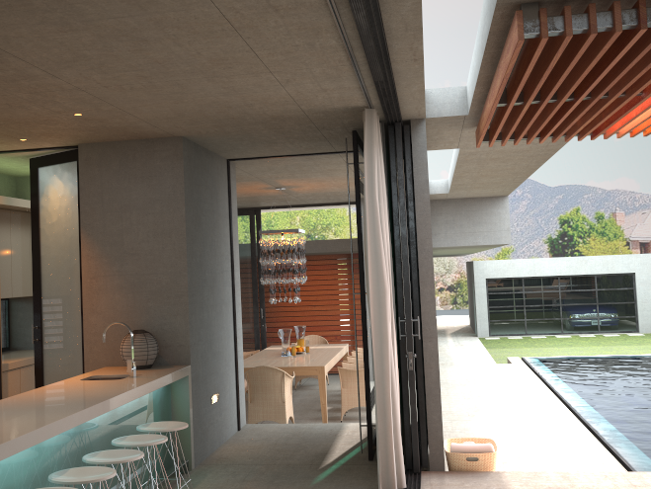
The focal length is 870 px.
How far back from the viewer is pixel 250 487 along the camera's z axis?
6.97 m

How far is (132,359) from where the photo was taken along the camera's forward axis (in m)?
6.96

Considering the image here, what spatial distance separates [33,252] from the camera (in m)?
8.56

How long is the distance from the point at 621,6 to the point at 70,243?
5.55 m

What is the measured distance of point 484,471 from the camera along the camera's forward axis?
291 inches

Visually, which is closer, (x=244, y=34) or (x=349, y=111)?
(x=244, y=34)

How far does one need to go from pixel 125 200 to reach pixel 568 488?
14.4ft

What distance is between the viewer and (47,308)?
843 cm

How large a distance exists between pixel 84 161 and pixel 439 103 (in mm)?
3239

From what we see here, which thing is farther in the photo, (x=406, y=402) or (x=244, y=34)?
(x=406, y=402)

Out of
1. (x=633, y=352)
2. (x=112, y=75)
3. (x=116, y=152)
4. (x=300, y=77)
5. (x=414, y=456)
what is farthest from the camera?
(x=633, y=352)

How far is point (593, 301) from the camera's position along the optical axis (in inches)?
1267

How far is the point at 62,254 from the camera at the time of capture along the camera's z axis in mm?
8283

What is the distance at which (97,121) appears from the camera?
22.3ft

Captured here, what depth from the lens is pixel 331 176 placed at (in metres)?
11.9

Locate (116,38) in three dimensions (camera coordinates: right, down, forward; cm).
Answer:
(-109, -108, 446)

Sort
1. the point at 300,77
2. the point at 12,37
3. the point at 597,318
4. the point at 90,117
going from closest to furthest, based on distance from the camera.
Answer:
the point at 12,37, the point at 300,77, the point at 90,117, the point at 597,318

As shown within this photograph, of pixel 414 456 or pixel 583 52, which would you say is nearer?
pixel 583 52

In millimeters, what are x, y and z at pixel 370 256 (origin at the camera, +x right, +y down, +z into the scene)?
(346, 89, 6788)

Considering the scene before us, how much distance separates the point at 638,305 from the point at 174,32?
30044 millimetres

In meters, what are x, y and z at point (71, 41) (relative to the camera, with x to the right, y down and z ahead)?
(-1.34, -1.07, 4.48)

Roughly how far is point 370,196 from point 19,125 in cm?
286

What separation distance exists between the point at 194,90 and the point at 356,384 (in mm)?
6438
